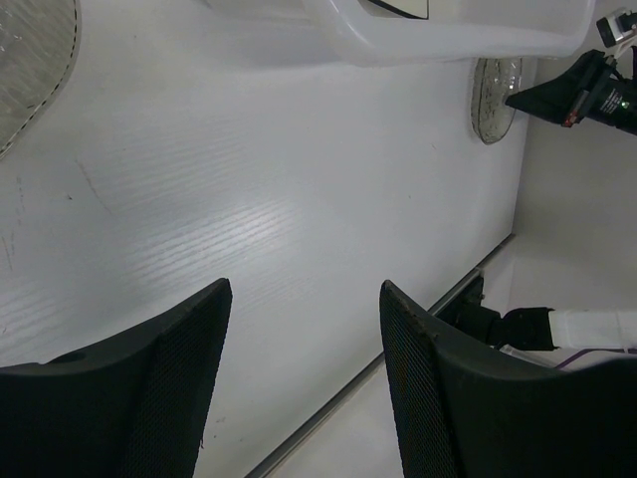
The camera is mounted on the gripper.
**Which is further into the scene, the point at 90,143 or the point at 71,378?**
the point at 90,143

**How far from the camera would you say the point at 394,289 is?**
0.135 m

**Please determine whether the point at 43,442 is closer to the camera than the point at 45,200.**
yep

**Quick one: the point at 277,267 or the point at 113,67, which is farther out from the camera?**
the point at 277,267

**Please compute the straight-line distance between the point at 90,143 and the point at 113,67.**
0.041 m

**Could you work out the distance between the point at 277,267 and the point at 394,289?**
0.198 m

